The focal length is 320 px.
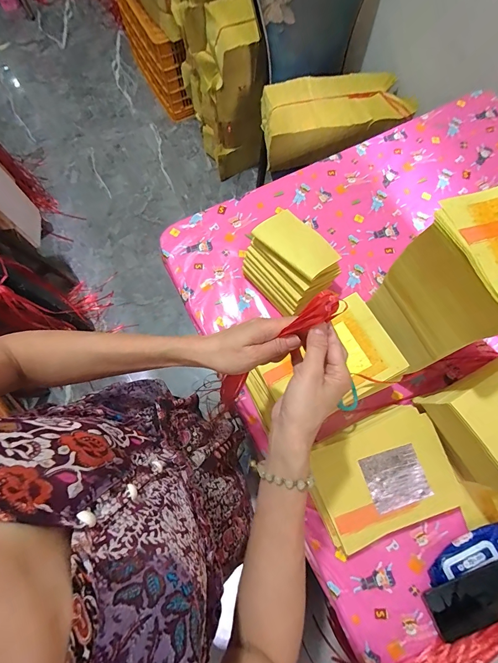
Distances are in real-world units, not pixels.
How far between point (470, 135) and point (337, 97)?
45.1 cm

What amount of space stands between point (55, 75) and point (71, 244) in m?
1.173

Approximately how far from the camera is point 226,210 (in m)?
0.768

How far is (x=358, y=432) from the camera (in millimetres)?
596

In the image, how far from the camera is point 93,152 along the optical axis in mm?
1657

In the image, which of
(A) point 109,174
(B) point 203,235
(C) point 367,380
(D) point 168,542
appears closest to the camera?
(D) point 168,542

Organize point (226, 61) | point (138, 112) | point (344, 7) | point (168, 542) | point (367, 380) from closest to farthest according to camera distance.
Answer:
point (168, 542), point (367, 380), point (344, 7), point (226, 61), point (138, 112)

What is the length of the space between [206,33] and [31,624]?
5.219 feet

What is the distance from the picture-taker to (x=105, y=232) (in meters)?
1.600

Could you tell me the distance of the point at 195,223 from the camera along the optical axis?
2.513 feet

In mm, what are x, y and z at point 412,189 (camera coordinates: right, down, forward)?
(402, -349, 794)

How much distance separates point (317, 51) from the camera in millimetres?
1095

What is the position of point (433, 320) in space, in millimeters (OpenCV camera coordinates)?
(279, -17, 489)

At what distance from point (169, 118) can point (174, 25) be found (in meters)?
0.420

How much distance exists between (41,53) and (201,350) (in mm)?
2593

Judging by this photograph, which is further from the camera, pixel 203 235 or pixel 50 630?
pixel 203 235

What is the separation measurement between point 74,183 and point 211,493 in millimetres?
1813

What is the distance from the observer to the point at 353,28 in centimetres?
107.5

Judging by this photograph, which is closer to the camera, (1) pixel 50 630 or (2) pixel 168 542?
(1) pixel 50 630

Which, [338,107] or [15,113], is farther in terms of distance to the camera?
[15,113]

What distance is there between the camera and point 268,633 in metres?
0.297

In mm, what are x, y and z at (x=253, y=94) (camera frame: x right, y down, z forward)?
(16, -934, 1271)

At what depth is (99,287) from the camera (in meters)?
1.505
